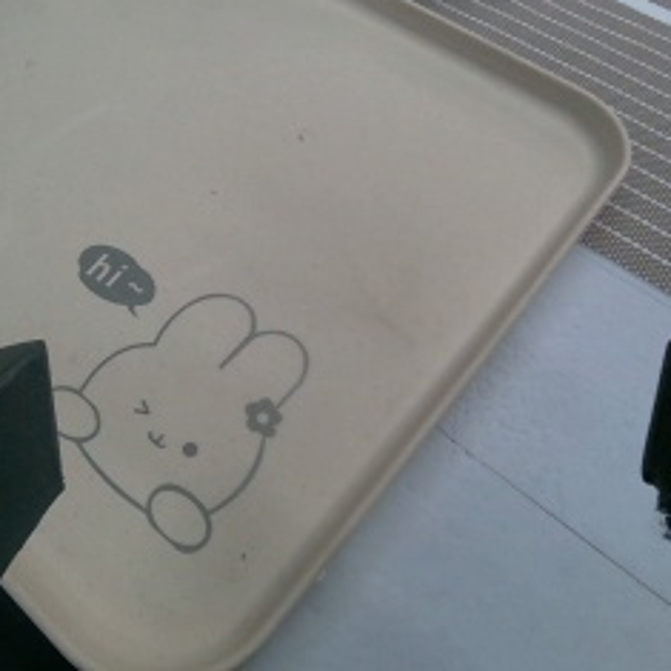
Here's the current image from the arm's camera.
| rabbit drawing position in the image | <181, 415> |
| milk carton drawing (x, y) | no milk carton drawing visible |
